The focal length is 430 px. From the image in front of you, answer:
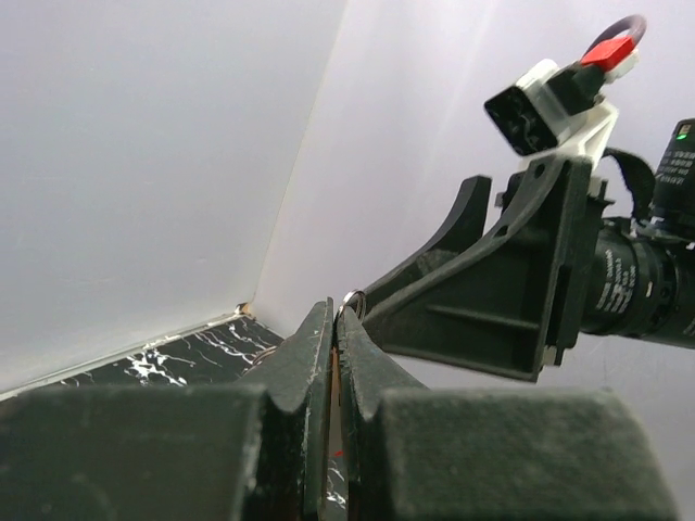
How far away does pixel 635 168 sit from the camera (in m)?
0.233

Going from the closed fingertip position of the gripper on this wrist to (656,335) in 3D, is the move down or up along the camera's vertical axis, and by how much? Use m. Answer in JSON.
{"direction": "down", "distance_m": 0.020}

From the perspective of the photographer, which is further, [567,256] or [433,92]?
[433,92]

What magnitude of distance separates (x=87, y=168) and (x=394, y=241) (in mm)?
452

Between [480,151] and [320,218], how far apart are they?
297 mm

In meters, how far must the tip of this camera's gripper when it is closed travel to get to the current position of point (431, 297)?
0.059

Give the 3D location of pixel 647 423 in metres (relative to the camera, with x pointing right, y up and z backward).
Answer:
(0.425, -0.221, -0.580)

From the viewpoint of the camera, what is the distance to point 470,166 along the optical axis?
2.111 ft

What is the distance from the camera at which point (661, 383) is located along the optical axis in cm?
56.3

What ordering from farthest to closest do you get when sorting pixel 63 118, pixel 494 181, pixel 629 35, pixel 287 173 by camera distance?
pixel 287 173 → pixel 494 181 → pixel 63 118 → pixel 629 35

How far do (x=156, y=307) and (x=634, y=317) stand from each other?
24.24 inches

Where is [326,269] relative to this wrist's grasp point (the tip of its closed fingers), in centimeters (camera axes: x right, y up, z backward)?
(-2.2, 0.7, -63.7)

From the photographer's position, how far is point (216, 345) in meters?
0.682

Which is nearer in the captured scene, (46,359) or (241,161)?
(46,359)

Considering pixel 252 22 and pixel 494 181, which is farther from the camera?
pixel 494 181

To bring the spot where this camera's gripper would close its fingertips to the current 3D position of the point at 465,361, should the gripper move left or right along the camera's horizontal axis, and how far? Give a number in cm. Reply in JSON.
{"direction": "right", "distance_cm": 5.8}

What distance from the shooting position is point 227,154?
2.125 feet

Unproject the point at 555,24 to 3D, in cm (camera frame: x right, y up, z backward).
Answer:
(29.1, 32.3, -56.8)

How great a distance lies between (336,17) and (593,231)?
67.5 cm

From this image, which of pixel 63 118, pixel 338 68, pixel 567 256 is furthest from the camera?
pixel 338 68

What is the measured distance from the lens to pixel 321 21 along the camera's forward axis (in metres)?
0.692

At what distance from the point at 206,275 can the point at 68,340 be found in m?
0.236

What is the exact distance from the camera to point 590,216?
0.188m

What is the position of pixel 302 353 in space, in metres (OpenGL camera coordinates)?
(-0.009, -0.021, -0.098)

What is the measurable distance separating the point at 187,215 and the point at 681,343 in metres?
0.587

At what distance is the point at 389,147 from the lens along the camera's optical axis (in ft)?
2.303

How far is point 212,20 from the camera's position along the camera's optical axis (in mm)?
528
